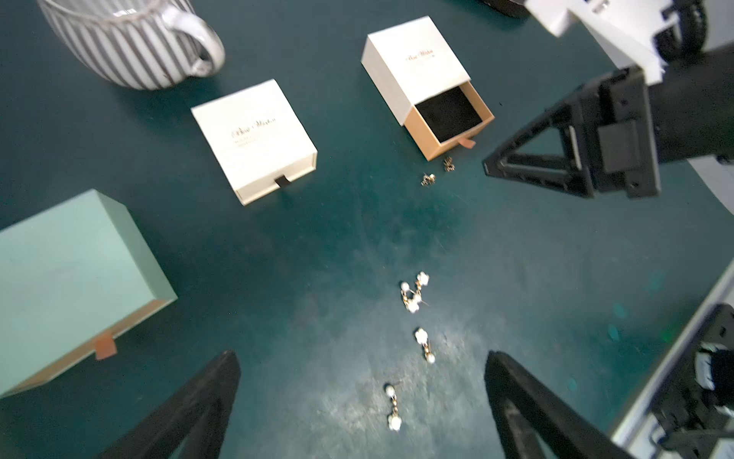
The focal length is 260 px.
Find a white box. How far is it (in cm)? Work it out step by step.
Location: (263, 148)
Opposite edges: (234, 93), (278, 177)
Apparent span = sqrt((278 - 234)^2 + (177 - 93)^2) = 95 px
True span: about 8.1 cm
Distance from the camera = focal length * true span / apparent span = 260 * 8.1 / 95 = 22.2 cm
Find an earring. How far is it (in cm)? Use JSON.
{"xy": [421, 337], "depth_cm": 24.5}
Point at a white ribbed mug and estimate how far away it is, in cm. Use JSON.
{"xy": [138, 40], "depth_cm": 19.1}
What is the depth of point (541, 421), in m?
0.069
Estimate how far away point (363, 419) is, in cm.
21.8
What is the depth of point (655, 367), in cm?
30.4
